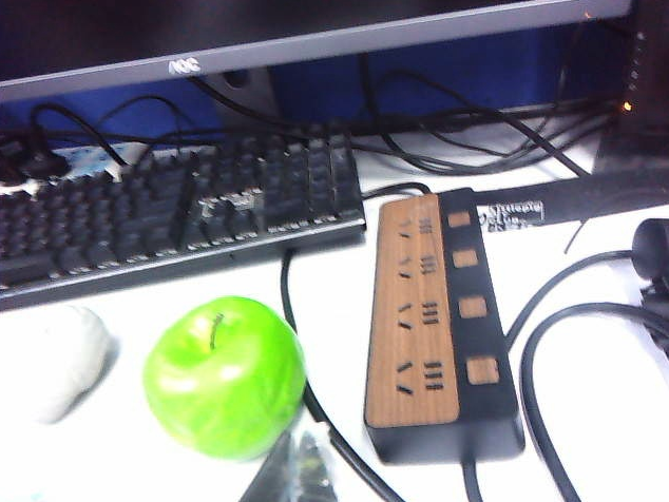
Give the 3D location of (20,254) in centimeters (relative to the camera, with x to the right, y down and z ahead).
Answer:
(-25.3, 0.3, 39.2)

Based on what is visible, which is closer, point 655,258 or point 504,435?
point 504,435

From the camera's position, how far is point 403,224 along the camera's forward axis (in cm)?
34.2

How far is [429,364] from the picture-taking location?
239mm

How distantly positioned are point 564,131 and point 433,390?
334mm

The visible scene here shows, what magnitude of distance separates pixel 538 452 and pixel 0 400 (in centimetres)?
33.3

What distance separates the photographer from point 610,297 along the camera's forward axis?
0.294 m

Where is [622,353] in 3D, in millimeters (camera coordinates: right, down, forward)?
(157, 56, 262)

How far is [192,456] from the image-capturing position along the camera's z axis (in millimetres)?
264

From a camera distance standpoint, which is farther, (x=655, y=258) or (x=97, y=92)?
(x=97, y=92)

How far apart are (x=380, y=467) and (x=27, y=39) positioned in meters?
0.399

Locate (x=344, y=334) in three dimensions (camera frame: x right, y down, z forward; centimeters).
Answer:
(0.7, 5.5, 31.3)

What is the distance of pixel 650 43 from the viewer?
331 millimetres

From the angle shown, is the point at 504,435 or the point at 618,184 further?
the point at 618,184

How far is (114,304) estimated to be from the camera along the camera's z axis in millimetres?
380

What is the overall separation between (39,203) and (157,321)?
7.46 inches

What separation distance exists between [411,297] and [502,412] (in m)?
0.088

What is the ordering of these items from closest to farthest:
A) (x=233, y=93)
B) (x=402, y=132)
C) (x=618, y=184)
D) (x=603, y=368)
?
(x=603, y=368) < (x=618, y=184) < (x=233, y=93) < (x=402, y=132)

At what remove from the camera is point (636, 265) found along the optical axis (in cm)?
28.3

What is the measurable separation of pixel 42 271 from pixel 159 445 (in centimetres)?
19.3

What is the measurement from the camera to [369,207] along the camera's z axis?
16.69 inches

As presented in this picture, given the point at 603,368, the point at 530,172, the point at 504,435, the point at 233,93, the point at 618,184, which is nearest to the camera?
the point at 504,435

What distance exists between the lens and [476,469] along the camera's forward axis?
0.230 m
